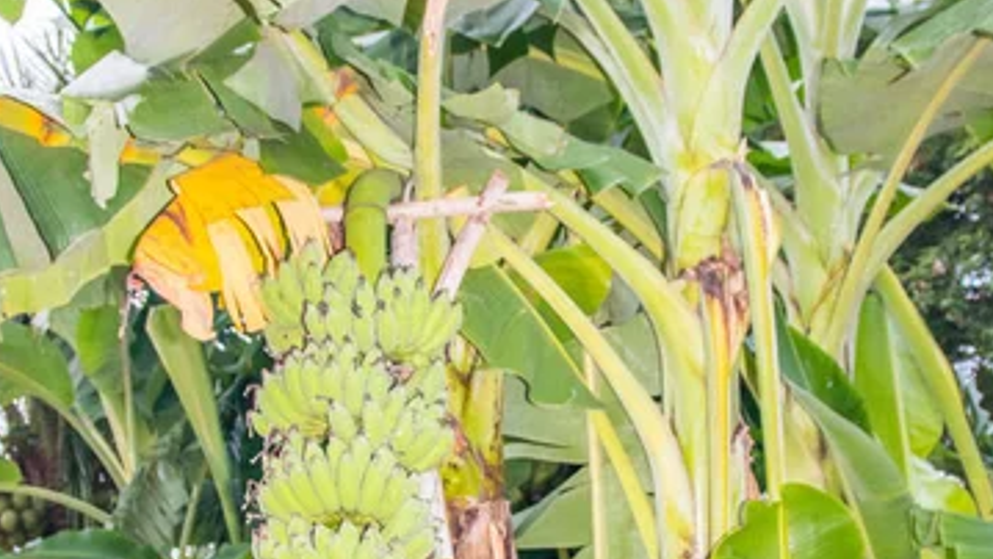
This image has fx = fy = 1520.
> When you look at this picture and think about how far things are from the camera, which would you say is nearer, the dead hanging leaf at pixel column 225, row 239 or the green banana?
The green banana
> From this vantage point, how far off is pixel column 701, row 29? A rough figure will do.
2.2 m
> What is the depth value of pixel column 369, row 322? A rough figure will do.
1.8 m
